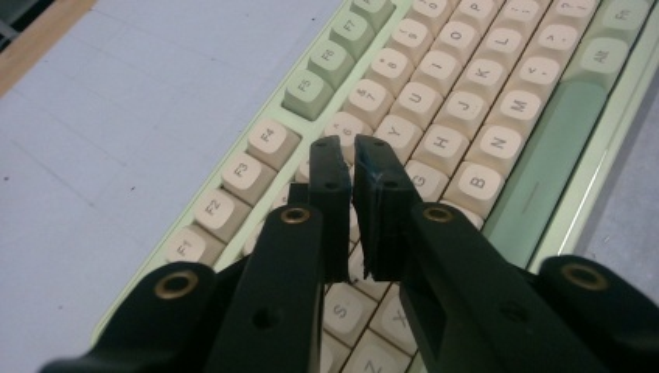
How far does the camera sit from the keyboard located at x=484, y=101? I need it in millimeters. 139 mm.
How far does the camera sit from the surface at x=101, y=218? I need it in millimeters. 197 mm.
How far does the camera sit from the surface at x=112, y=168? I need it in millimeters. 210 mm.
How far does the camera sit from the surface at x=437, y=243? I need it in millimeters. 68 mm.
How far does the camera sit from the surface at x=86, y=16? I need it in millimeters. 282 mm.
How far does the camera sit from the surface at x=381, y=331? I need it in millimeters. 115 mm.
